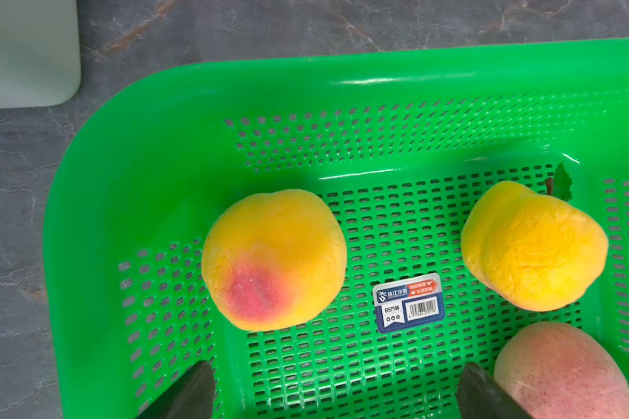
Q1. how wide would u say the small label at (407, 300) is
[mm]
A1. 35 mm

